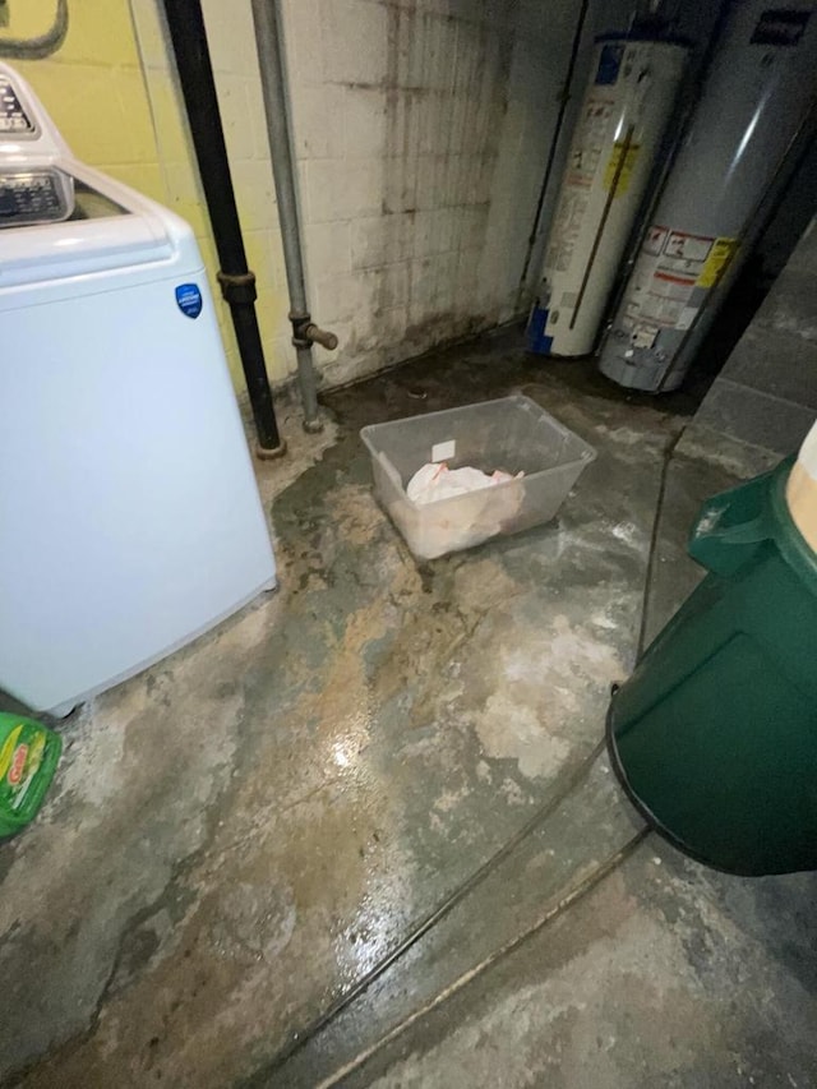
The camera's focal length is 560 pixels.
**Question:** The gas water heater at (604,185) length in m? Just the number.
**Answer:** 1.18

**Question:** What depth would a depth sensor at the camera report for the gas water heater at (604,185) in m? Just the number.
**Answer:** 2.03

